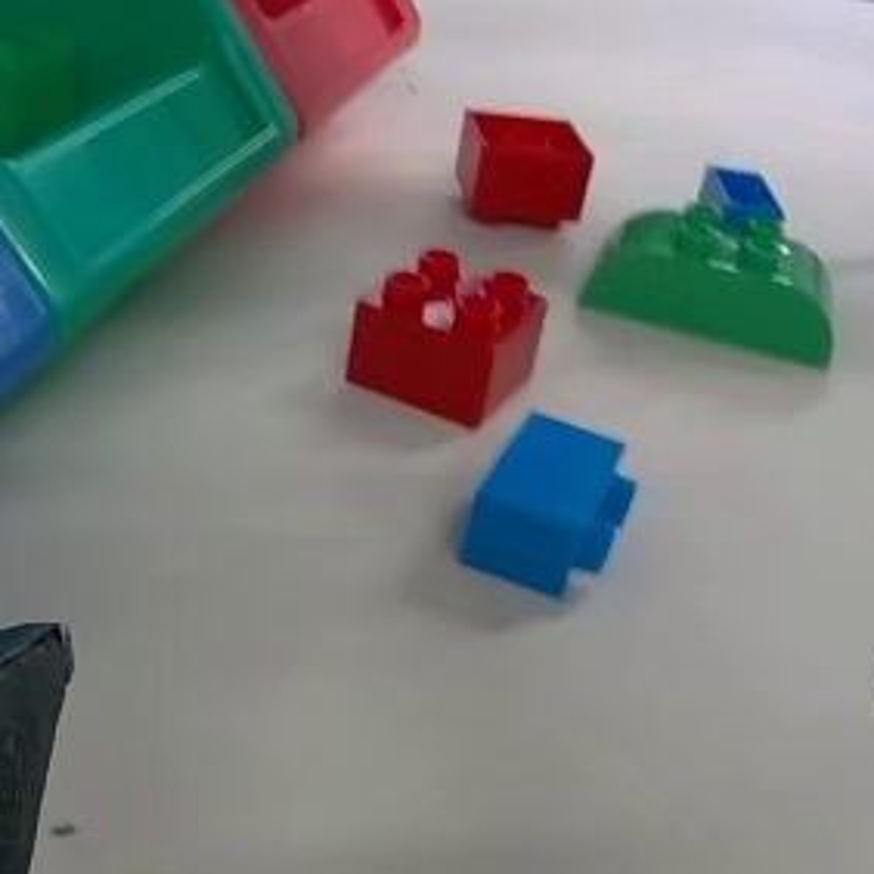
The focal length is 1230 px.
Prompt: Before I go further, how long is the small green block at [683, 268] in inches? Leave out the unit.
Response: 2.1

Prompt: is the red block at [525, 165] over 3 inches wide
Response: nope

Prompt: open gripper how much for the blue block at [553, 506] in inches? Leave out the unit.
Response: 1.0

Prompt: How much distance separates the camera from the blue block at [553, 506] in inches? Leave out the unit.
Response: 7.9

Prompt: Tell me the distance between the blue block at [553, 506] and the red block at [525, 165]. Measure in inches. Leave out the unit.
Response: 6.4

